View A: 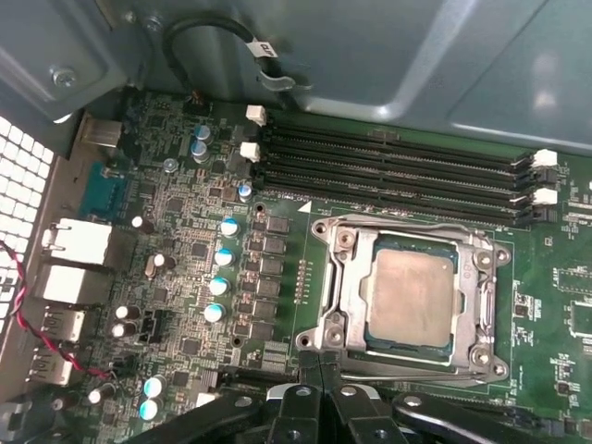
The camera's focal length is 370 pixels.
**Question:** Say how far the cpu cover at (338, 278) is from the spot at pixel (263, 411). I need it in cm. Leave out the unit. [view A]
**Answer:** 8

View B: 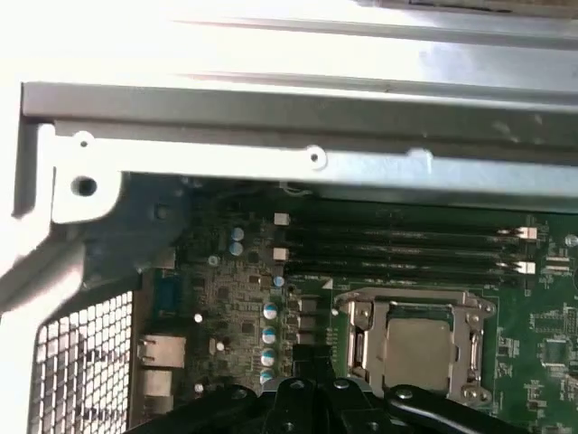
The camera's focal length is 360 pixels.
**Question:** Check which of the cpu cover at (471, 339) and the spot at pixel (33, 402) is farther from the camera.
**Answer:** cpu cover at (471, 339)

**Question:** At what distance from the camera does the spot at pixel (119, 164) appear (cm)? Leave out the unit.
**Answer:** 8

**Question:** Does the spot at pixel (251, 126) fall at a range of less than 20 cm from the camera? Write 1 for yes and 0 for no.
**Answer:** 1

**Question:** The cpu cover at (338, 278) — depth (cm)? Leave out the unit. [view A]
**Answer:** 18

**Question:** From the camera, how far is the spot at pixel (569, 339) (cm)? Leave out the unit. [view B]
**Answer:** 23

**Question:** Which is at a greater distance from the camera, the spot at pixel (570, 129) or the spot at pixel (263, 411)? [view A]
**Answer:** spot at pixel (570, 129)

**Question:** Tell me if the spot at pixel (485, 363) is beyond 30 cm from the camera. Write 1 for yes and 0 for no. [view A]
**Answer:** 0

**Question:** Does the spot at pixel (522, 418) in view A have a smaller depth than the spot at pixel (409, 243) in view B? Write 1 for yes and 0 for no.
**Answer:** 1

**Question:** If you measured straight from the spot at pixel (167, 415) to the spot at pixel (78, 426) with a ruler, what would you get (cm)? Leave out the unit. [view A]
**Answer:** 4

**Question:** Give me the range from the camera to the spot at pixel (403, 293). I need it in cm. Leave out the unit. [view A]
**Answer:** 17

